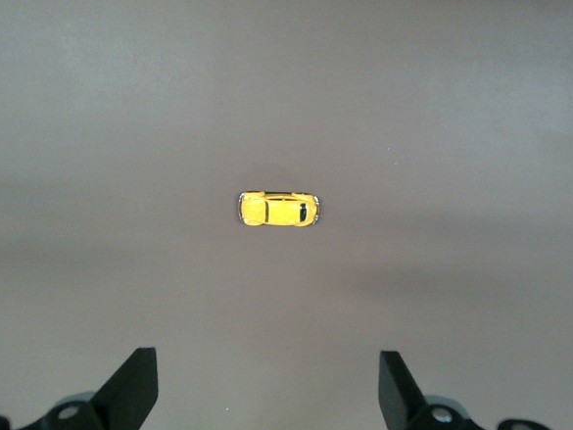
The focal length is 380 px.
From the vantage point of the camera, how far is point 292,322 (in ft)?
1.935

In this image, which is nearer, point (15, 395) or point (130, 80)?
point (130, 80)

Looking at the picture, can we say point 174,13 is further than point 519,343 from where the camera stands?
No

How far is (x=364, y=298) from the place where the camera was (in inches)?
22.77

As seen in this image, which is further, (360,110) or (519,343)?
(519,343)

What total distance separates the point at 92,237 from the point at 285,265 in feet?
0.948

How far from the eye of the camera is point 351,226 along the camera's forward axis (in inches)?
21.88

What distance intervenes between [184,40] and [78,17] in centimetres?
13.9

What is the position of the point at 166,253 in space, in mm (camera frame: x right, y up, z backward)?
(-179, -57, -569)

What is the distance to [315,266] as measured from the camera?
1.870 feet

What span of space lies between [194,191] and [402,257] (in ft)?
1.052

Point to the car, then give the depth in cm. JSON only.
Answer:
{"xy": [277, 210], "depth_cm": 51.0}

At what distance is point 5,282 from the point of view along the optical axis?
583 mm

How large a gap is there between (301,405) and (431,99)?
0.516m

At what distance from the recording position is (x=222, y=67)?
511mm

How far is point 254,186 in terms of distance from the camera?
546 mm

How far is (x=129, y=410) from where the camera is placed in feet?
0.416

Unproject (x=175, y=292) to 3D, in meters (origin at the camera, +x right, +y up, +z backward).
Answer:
(-0.169, -0.119, -0.582)
